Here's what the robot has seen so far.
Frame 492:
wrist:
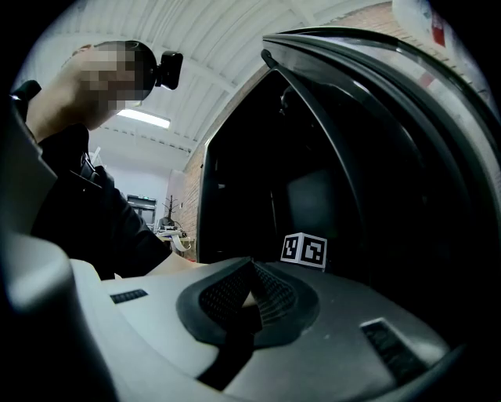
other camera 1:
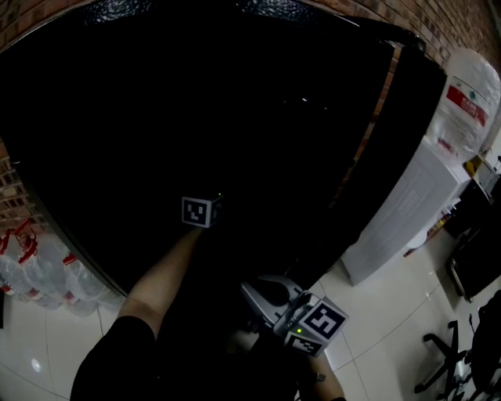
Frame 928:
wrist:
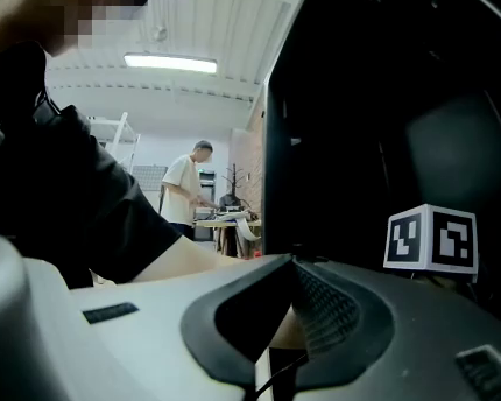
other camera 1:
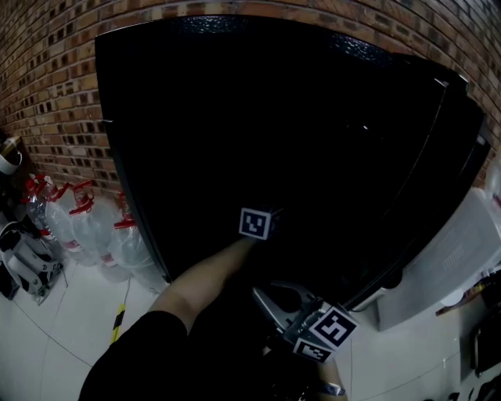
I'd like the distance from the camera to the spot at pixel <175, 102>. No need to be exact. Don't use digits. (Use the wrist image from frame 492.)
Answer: one hundred forty-six centimetres
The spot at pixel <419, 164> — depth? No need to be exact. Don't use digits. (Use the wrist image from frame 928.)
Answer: twenty-six centimetres
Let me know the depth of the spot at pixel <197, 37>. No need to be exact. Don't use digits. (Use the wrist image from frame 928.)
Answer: one hundred sixty-three centimetres
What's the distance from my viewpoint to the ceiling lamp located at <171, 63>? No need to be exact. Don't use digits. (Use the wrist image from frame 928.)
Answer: one hundred sixty-two centimetres
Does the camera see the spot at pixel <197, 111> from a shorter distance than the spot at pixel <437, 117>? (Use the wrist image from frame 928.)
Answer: no
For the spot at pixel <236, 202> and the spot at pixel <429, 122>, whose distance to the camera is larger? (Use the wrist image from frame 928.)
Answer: the spot at pixel <236, 202>
